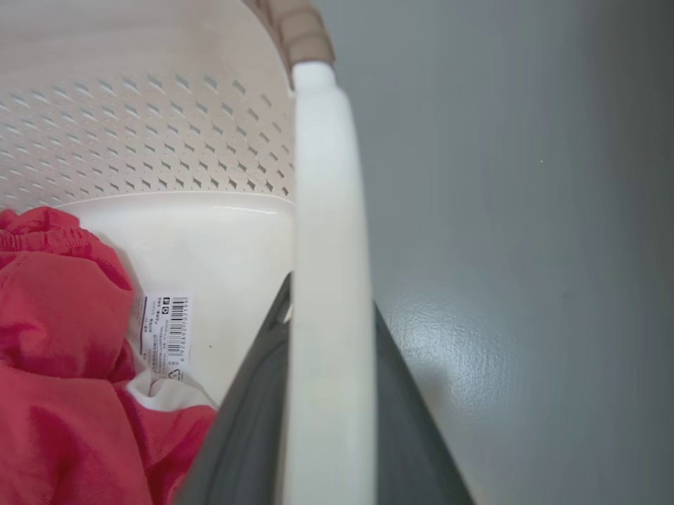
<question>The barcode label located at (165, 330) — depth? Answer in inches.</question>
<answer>about 8.3 in</answer>
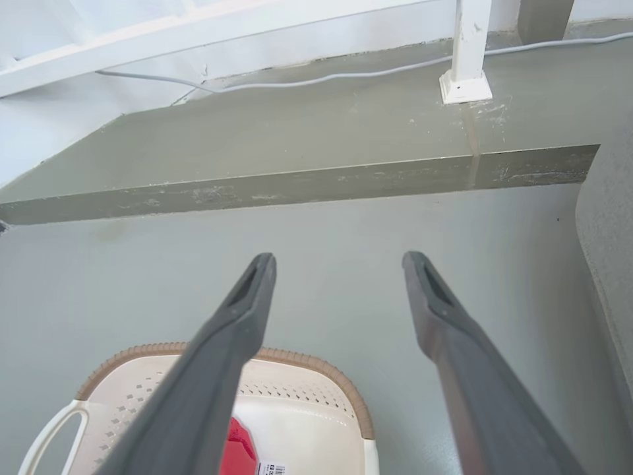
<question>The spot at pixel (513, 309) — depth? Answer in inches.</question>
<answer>about 14.7 in</answer>
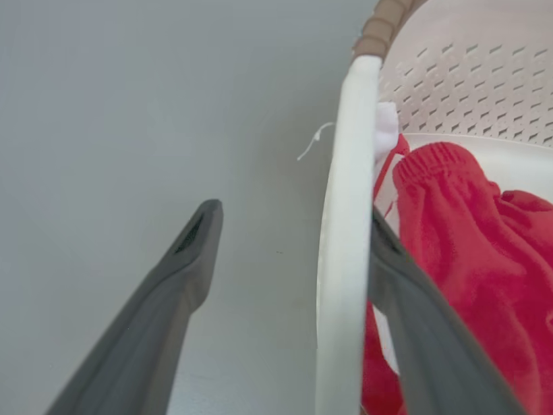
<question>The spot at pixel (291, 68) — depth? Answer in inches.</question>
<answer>about 11.5 in</answer>
